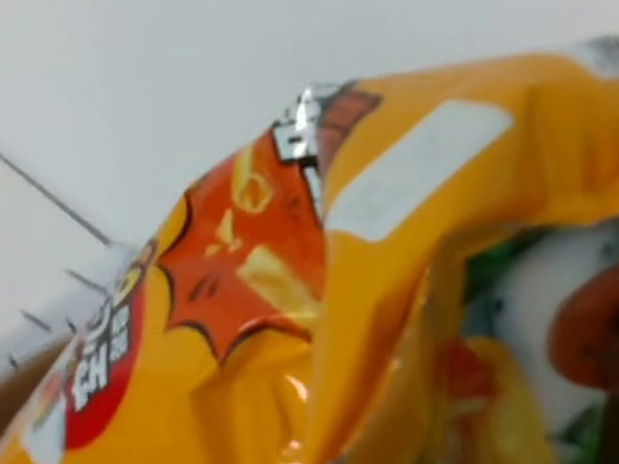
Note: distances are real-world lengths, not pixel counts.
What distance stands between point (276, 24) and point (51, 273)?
1.072ft

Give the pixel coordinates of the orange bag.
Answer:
(300, 324)

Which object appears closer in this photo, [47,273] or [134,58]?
[134,58]

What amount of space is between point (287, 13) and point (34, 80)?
0.311 m

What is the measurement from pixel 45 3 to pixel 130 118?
8.7 centimetres

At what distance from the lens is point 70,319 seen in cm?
57.5

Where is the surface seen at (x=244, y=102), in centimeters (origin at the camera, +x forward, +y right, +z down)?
(43.3, -2.9, -5.8)

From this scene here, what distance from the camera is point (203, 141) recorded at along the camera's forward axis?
0.487 meters

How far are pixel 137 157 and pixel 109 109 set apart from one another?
0.108 feet

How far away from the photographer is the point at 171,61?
0.471 meters

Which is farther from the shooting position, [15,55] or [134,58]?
[15,55]

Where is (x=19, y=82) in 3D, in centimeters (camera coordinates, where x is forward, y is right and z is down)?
(65.1, -19.7, -10.2)

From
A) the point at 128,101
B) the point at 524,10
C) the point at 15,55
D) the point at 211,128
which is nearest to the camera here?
the point at 524,10

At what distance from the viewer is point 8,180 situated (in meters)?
0.748

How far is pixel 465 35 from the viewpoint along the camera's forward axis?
0.989 ft

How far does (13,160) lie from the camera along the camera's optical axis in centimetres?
74.6

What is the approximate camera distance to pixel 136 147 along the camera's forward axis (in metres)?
0.557

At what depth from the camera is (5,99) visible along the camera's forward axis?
0.691m
